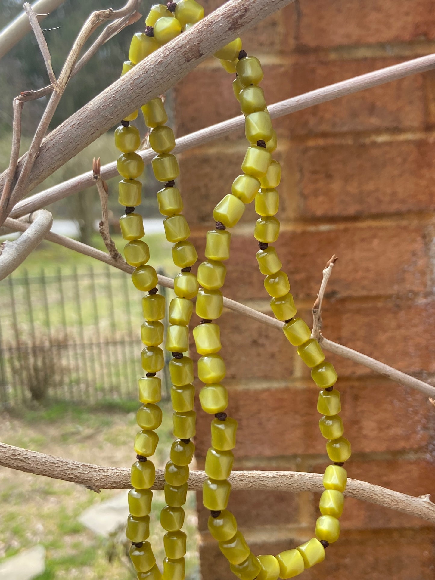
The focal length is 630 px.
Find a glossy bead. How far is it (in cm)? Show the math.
Location: (224, 434)
Edges: (222, 451), (227, 417)
Span in the image = sqrt((227 - 222)^2 + (451 - 417)^2) = 34 px
True span ≈ 1.1 cm
Distance from the camera = focal length * true span / span in the image = 630 * 1.1 / 34 = 20.4 cm
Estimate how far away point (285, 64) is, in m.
0.273
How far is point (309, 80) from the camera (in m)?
0.274
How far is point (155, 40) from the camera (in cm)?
20.0
